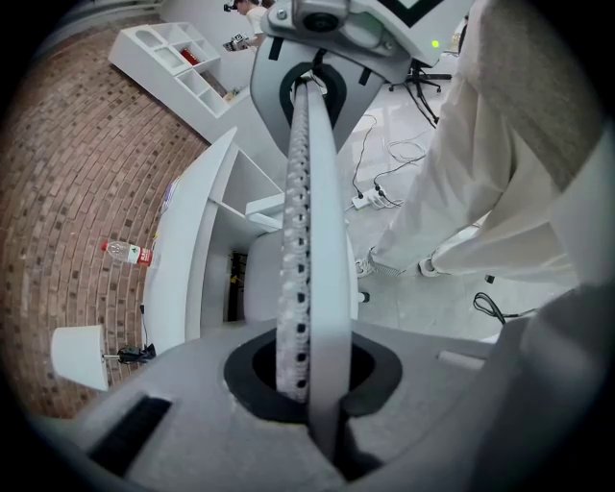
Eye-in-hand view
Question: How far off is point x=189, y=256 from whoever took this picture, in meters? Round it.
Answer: About 0.31 meters.

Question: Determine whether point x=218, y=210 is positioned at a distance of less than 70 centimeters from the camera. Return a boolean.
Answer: True

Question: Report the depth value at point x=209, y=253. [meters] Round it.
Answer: About 0.79 meters.

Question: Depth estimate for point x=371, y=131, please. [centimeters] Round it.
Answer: About 108 centimeters.

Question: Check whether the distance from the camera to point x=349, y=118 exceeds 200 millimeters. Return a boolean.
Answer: False

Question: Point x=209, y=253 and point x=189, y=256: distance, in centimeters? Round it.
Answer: About 57 centimeters.

